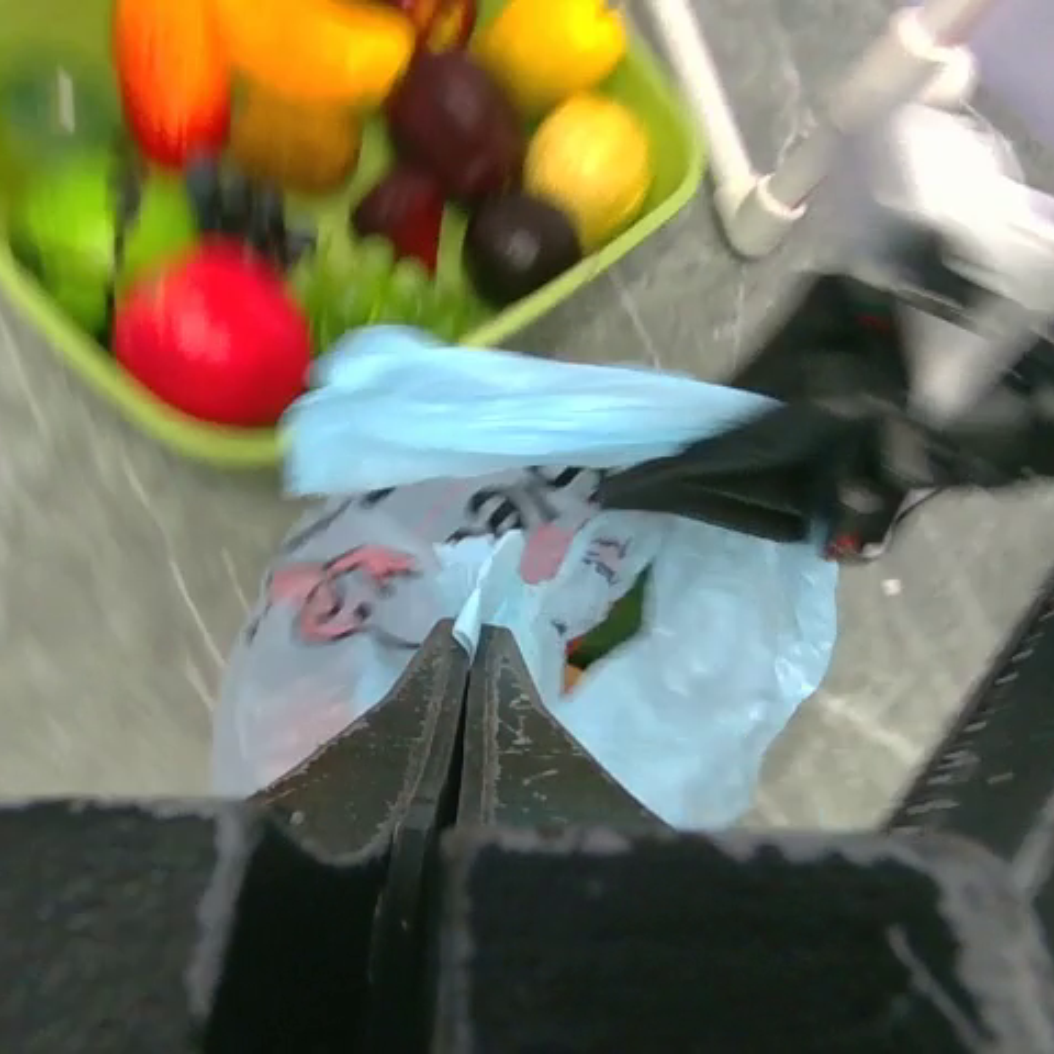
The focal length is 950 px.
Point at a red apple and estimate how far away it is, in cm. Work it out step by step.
Position in the image: (214, 339)
Edge pixels: (163, 398), (280, 281)
Span in pixels = sqrt((280 - 163)**2 + (398 - 281)**2) = 165 px
Physical span ~ 6.7 cm
Distance = focal length * physical span / span in pixels = 950 * 6.7 / 165 = 38.6 cm
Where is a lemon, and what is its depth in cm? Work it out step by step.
Position in the image: (587, 152)
Edge pixels: (553, 203), (638, 121)
Span in pixels = sqrt((638 - 553)**2 + (203 - 121)**2) = 118 px
Physical span ~ 6.7 cm
Distance = focal length * physical span / span in pixels = 950 * 6.7 / 118 = 53.9 cm
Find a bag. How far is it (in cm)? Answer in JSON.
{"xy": [460, 444], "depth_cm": 27.2}
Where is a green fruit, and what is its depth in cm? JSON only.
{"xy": [64, 218], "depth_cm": 39.5}
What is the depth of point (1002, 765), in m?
0.53
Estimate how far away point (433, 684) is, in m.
0.11
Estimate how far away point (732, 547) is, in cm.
38.1
